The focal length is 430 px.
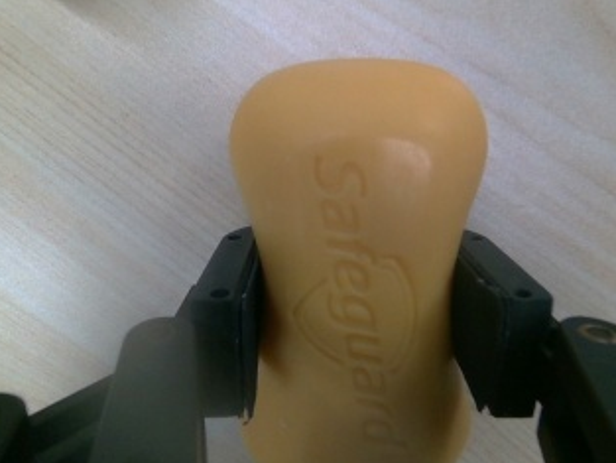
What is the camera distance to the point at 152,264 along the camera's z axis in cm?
11.1

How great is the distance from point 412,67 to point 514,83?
0.05 meters

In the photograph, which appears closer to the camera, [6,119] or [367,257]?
[367,257]

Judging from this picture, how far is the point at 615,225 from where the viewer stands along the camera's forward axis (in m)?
0.11

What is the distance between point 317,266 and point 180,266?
5.6cm

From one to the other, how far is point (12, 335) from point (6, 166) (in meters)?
0.04

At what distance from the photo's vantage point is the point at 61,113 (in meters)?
0.10

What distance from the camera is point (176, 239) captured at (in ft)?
0.36

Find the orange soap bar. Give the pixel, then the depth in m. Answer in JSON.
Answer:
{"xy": [359, 263], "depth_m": 0.066}

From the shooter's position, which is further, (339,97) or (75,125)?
(75,125)

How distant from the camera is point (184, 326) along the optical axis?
68 millimetres

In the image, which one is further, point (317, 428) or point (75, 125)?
point (75, 125)

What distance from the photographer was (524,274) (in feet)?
0.24

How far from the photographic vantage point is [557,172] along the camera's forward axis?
0.10 m

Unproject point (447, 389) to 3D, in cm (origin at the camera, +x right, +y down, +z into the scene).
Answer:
(2.6, 2.9, 7.8)

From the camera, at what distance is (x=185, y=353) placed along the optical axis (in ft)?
0.20

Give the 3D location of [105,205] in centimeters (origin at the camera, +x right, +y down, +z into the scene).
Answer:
(-5.1, -0.6, 10.9)

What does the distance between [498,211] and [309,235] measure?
63mm
